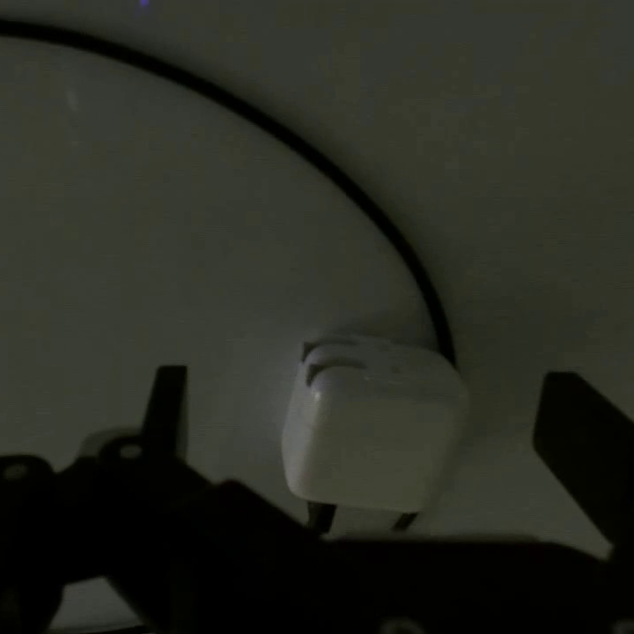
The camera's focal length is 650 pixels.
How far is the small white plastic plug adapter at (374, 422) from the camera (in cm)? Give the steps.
True span ≈ 5.4 cm
Endpoints: (353, 508), (395, 339)
Span in the image = √((395 − 353)² + (508 − 339)²) = 174 px
Distance from the camera = focal length × true span / span in the image = 650 × 5.4 / 174 = 20.2 cm
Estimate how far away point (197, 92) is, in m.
0.168
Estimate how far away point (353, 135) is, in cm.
17.5
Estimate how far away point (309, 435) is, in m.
0.187
